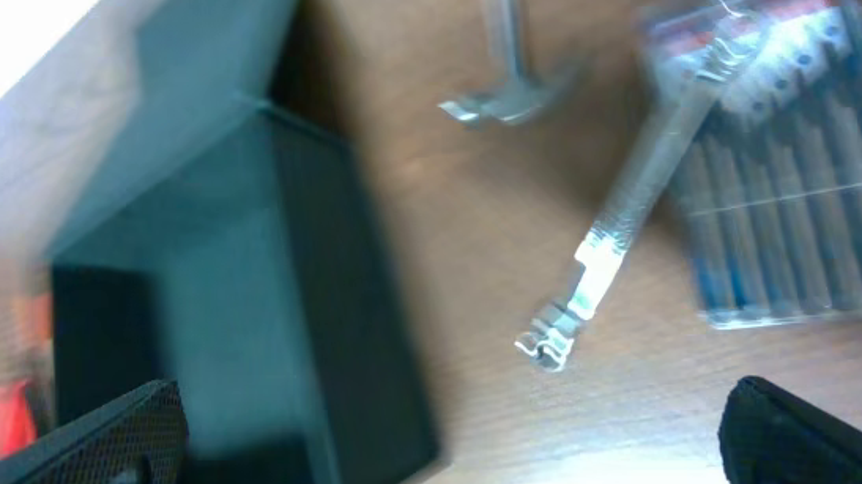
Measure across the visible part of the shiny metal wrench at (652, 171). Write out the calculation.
Physical size ≈ 17.7 cm
Edges: (539, 364), (745, 13)
Size in pixels = √((745 − 539)² + (364 − 13)²) = 407 px
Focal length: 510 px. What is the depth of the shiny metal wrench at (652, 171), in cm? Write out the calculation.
Distance = focal length × physical size / size in pixels = 510 × 17.7 / 407 = 22.2 cm
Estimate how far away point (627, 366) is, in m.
0.219
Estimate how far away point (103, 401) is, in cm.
31.2
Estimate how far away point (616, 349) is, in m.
0.222
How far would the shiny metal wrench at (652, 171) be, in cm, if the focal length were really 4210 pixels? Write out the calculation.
Distance = focal length × physical size / size in pixels = 4210 × 17.7 / 407 = 183.1 cm
